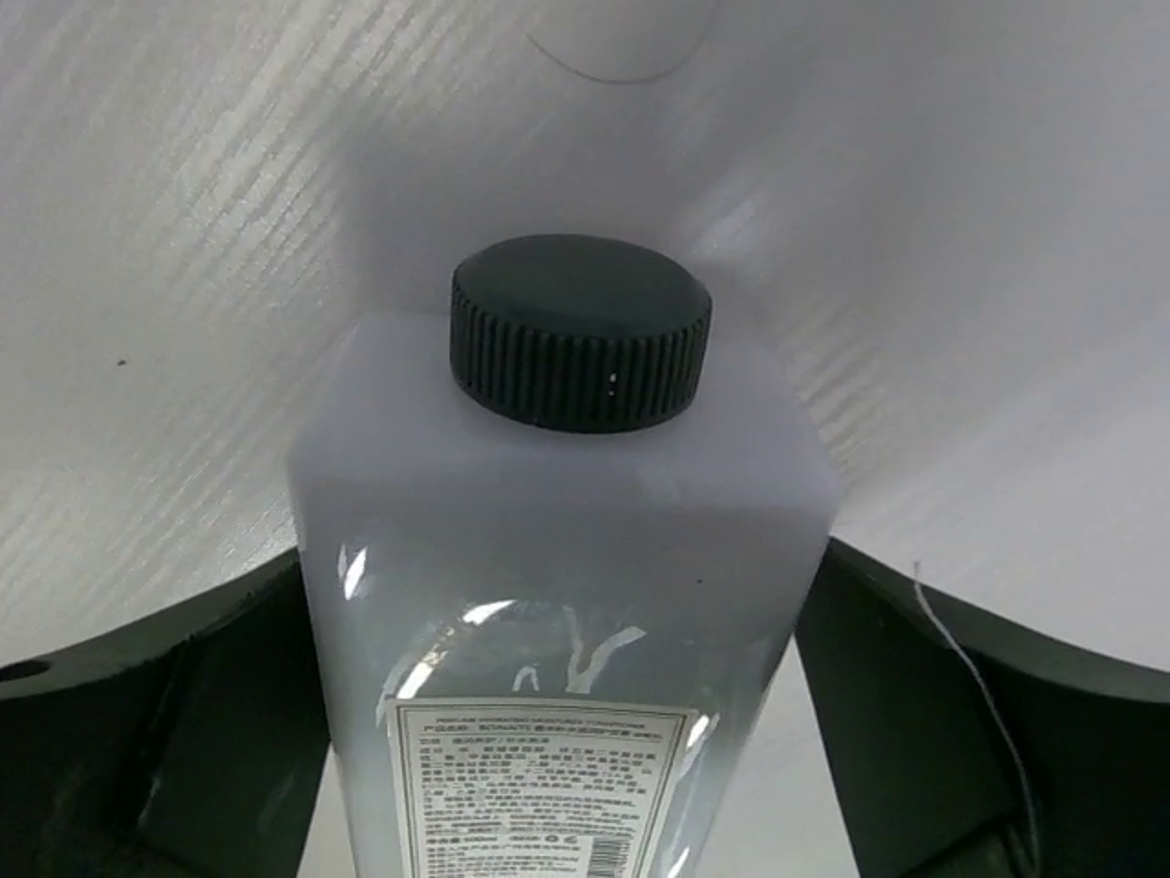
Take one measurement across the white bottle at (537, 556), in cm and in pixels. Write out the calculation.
Real size: about 6.8 cm
Edge pixels: (302, 556), (819, 556)
Apparent size = 819 - 302 = 517 px
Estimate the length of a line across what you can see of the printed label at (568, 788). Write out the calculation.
Real size: about 4.3 cm
Edge pixels: (397, 788), (671, 788)
Apparent size = 671 - 397 = 274 px
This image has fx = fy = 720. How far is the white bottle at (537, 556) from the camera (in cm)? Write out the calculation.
Depth = focal length * real size / apparent size = 720 * 6.8 / 517 = 9.5 cm
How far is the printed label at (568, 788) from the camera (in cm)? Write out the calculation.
Depth = focal length * real size / apparent size = 720 * 4.3 / 274 = 11.3 cm
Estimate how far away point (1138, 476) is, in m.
0.150
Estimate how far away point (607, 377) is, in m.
0.085
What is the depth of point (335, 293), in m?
0.122
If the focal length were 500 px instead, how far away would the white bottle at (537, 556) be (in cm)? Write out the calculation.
Depth = focal length * real size / apparent size = 500 * 6.8 / 517 = 6.6 cm
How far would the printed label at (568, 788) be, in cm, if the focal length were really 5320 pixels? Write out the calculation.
Depth = focal length * real size / apparent size = 5320 * 4.3 / 274 = 83.5 cm
